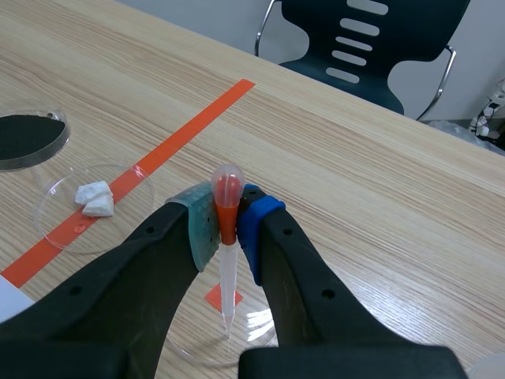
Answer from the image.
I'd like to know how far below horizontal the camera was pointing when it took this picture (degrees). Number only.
52
